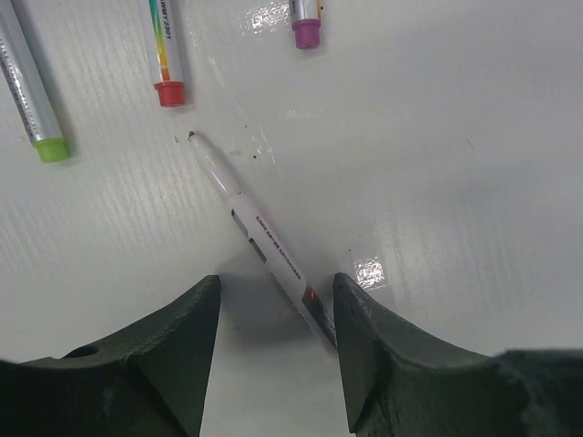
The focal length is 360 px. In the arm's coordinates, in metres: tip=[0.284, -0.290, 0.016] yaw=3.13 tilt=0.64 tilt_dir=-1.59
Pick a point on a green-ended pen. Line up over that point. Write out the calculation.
Green-ended pen: at (16, 63)
Spot straight below the gripper: (276, 281)
Gap right in the image ≈ -0.092 m
Gap up in the image ≈ 0.083 m
Image right, in the arm's axes = (cos(yaw), sin(yaw)) = (cos(3.13), sin(3.13)) = (-1.000, 0.012)
Image up, in the arm's axes = (-sin(yaw), cos(yaw)) = (-0.012, -1.000)
Move = gap right · image right + gap up · image up = -0.092 · (-1.000, 0.012) + 0.083 · (-0.012, -1.000) = (0.091, -0.084) m
Goal = tip + move = (0.284, -0.290) + (0.091, -0.084) = (0.375, -0.374) m
Length of the move = √(0.091² + (-0.084)²) = 0.124 m
Already lined up (within 0.02 m)? 0.124 ≥ 0.02, so no
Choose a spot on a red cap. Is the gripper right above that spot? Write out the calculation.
Red cap: at (170, 91)
Spot straight below the gripper: (276, 281)
Gap right in the image ≈ -0.038 m
Gap up in the image ≈ 0.074 m
Image right, in the arm's axes = (cos(yaw), sin(yaw)) = (cos(3.13), sin(3.13)) = (-1.000, 0.012)
Image up, in the arm's axes = (-sin(yaw), cos(yaw)) = (-0.012, -1.000)
Move = gap right · image right + gap up · image up = -0.038 · (-1.000, 0.012) + 0.074 · (-0.012, -1.000) = (0.037, -0.074) m
Goal = tip + move = (0.284, -0.290) + (0.037, -0.074) = (0.321, -0.364) m
Length of the move = √(0.037² + (-0.074)²) = 0.083 m
Lined up (within 0.02 m)? 0.083 ≥ 0.02, so no
